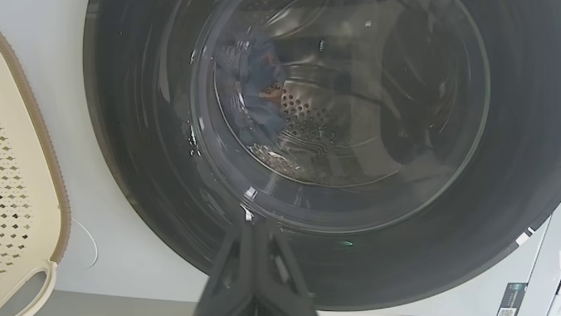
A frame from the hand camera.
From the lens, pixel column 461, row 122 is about 0.39 meters away.
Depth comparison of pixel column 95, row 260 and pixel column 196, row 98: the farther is pixel column 95, row 260.
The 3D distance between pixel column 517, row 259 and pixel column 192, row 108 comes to 0.40 meters.
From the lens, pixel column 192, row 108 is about 0.42 meters away.
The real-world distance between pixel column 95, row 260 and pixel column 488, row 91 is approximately 0.52 meters.
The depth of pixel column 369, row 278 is 0.45 meters.
